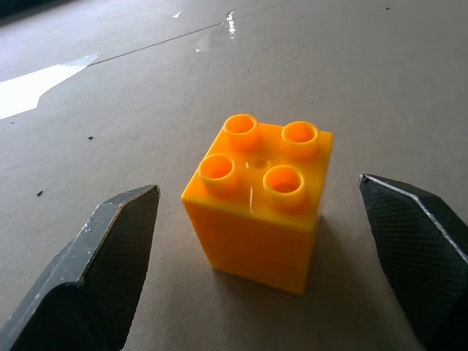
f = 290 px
**Question:** The yellow-orange cube @ <252, 194> — depth in centimeters? Roughly is fine. Don't use digits.
**Answer:** Eight centimetres.

**Question:** How much jaw opening does the yellow-orange cube @ <252, 194> require in centimeters? Roughly is fine. Don't use digits.
**Answer:** Four centimetres.

